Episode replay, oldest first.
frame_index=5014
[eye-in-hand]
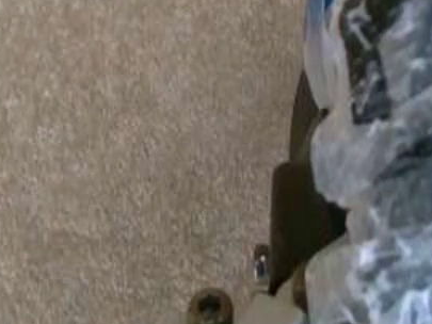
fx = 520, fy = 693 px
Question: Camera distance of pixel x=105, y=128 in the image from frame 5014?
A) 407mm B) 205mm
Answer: A

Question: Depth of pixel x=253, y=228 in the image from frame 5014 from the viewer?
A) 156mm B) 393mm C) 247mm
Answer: B

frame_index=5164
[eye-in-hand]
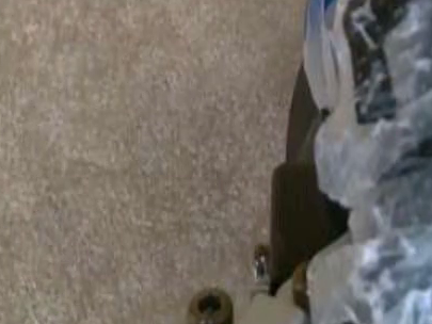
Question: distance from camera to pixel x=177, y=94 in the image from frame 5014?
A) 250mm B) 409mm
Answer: B

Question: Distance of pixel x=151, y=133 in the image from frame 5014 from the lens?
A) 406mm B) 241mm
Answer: A

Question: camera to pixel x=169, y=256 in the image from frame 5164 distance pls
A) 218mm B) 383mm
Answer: B

